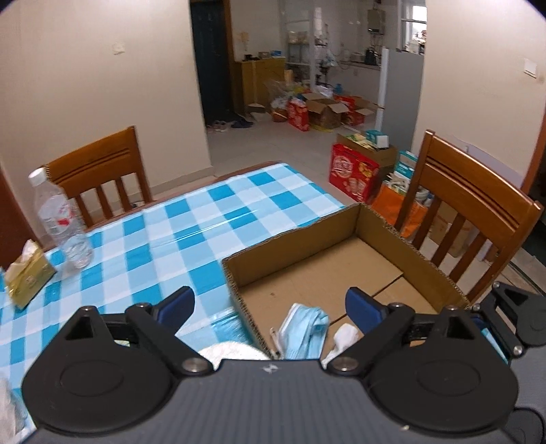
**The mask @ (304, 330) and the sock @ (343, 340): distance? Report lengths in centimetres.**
4.9 centimeters

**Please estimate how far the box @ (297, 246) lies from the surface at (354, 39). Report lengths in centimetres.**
496.0 centimeters

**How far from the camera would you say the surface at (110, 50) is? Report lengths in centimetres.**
116.5 centimeters

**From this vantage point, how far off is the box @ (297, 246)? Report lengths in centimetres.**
37.6 centimeters

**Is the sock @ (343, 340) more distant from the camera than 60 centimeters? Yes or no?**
no

